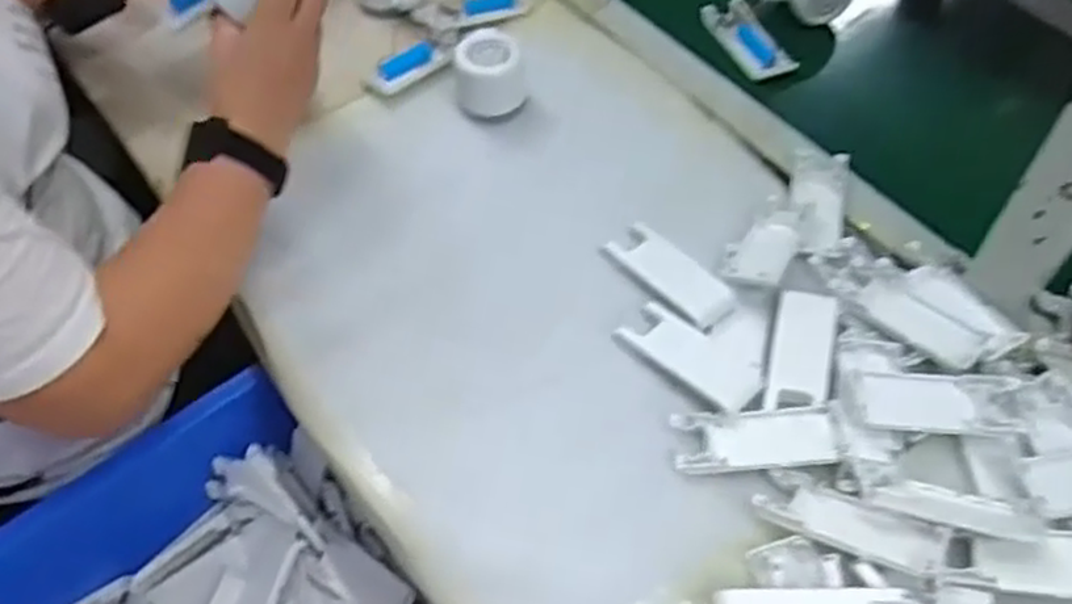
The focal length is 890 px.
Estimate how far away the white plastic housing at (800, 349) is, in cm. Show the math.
Edge pixels: (809, 292), (794, 403)
Actual size ~ 7.5 cm
Apparent size = sqrt((809 - 794)**2 + (403 - 292)**2) = 112 px
Depth = focal length * actual size / apparent size = 890 * 7.5 / 112 = 59.6 cm
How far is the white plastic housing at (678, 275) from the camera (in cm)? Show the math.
Edge pixels: (609, 241), (715, 324)
Actual size ~ 9.8 cm
Apparent size = sqrt((715 - 609)**2 + (324 - 241)**2) = 135 px
Depth = focal length * actual size / apparent size = 890 * 9.8 / 135 = 64.6 cm
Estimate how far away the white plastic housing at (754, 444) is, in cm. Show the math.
Edge pixels: (675, 452), (837, 443)
Actual size ~ 10.3 cm
Apparent size = sqrt((837 - 675)**2 + (452 - 443)**2) = 162 px
Depth = focal length * actual size / apparent size = 890 * 10.3 / 162 = 56.6 cm
